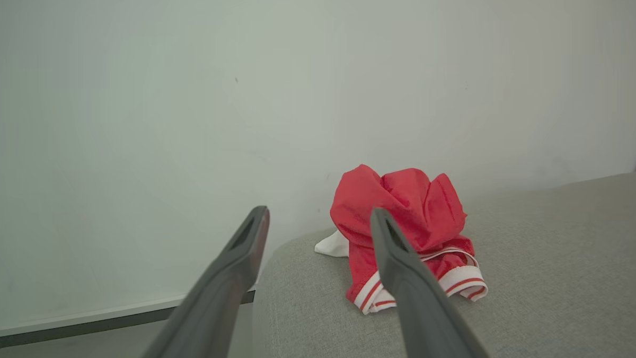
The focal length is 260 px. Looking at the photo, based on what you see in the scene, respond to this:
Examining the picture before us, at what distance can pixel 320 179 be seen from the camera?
0.67 metres

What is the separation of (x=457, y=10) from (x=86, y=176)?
894mm

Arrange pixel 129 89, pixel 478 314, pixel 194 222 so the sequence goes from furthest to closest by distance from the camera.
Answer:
pixel 194 222 > pixel 129 89 > pixel 478 314

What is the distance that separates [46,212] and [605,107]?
61.47 inches

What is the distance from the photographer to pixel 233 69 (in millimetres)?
546

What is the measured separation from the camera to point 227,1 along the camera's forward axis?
50.8 centimetres

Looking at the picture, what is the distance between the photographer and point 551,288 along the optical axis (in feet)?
0.83

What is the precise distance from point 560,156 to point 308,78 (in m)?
0.85

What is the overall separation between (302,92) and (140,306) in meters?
0.69

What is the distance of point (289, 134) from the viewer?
61.5 cm

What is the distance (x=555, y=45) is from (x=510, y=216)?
59.1 cm

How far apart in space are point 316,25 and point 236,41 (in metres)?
0.17

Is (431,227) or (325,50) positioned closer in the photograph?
(431,227)

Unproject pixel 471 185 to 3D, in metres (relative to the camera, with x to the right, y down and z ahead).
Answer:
(0.463, 0.019, 0.774)

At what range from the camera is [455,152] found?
0.72 meters

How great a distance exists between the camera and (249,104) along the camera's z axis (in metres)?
0.57

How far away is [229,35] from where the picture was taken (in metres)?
0.53

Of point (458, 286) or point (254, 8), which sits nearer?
point (458, 286)

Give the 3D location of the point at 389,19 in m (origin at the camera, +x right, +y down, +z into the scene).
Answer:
(0.154, -0.344, 0.575)

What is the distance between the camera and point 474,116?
2.271 feet

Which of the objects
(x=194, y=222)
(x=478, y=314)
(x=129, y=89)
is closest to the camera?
(x=478, y=314)

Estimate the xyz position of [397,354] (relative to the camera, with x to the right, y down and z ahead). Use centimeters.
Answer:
(7.0, 15.6, 21.7)

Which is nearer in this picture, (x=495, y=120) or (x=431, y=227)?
(x=431, y=227)
